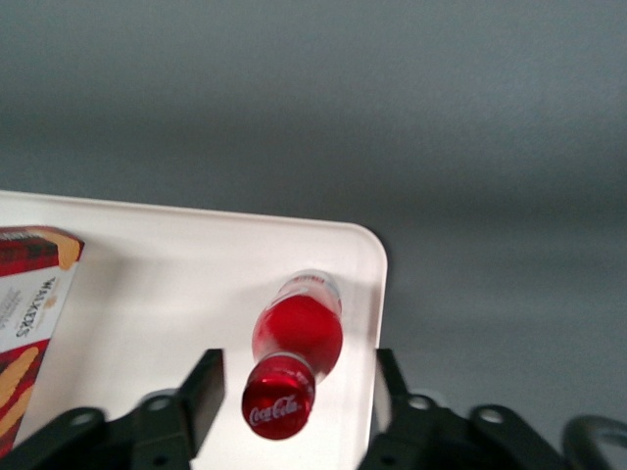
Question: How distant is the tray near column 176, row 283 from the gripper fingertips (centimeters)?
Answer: 19.7 centimeters.

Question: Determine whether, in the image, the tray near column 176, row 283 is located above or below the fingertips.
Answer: Above.

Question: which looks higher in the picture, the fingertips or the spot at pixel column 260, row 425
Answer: The fingertips.

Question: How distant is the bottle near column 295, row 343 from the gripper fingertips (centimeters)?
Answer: 2.3 centimeters.

